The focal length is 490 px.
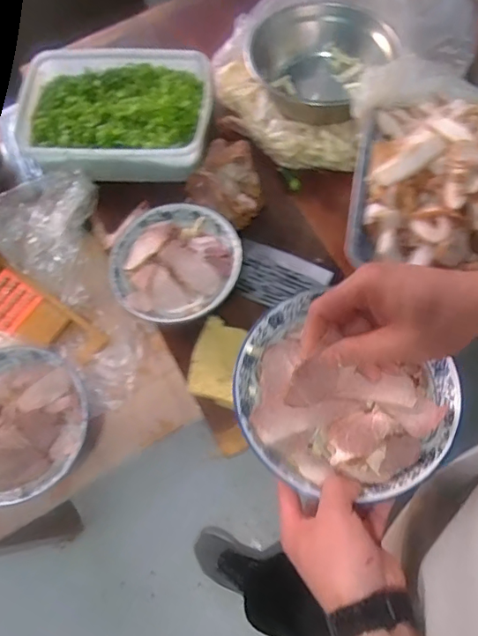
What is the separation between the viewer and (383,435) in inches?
17.17

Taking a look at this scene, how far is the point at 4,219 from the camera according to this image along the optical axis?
810 mm

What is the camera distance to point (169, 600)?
138.4 centimetres

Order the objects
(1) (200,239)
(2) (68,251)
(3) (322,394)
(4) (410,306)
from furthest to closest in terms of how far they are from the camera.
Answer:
1. (2) (68,251)
2. (1) (200,239)
3. (3) (322,394)
4. (4) (410,306)

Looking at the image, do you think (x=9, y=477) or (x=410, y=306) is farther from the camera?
(x=9, y=477)

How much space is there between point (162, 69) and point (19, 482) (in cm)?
68.1

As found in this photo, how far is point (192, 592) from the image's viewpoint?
4.574ft

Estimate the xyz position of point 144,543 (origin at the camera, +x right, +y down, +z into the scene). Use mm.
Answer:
(-272, 650, 1412)

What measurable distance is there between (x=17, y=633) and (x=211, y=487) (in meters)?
0.67

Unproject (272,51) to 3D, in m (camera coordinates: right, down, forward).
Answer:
(0.055, -0.430, 0.792)

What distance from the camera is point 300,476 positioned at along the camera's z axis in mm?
443

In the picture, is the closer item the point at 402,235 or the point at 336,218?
the point at 402,235

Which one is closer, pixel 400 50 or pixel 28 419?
pixel 28 419

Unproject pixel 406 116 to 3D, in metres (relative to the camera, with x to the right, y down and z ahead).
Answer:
(0.227, -0.274, 0.669)

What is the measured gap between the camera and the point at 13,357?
702 millimetres

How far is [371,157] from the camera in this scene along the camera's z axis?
2.086 ft

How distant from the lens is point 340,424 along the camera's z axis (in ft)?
1.47

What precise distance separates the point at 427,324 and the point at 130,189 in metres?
0.64

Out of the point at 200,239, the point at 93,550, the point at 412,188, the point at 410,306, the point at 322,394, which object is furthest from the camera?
the point at 93,550

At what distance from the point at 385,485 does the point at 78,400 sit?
43.5cm

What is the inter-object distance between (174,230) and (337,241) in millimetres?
254

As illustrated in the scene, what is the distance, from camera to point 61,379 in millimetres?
685

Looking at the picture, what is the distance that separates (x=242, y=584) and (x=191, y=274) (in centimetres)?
93.2
